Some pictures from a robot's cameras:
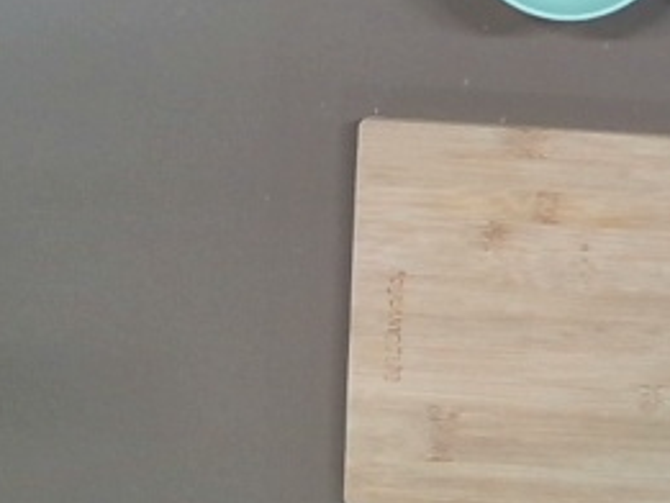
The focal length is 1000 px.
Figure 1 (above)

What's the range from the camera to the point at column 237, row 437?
637 millimeters
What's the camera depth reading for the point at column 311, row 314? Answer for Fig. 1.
612 millimeters
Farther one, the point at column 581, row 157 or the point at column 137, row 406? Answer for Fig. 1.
The point at column 137, row 406
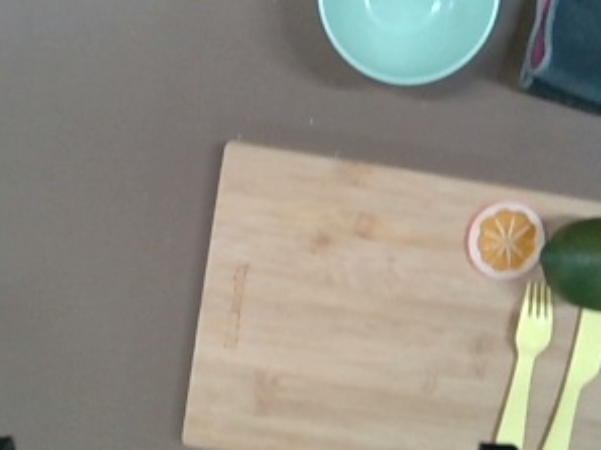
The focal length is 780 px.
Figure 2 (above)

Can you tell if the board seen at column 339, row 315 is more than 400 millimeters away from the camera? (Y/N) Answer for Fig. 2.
Y
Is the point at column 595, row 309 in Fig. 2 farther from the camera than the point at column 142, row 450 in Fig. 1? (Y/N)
N
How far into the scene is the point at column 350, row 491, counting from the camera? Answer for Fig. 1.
621 millimeters
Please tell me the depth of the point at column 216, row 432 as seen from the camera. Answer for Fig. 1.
638 millimeters
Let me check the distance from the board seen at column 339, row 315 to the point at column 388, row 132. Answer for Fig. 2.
142 millimeters
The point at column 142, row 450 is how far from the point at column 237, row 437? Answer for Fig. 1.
61 millimeters
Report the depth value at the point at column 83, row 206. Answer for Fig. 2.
593 millimeters
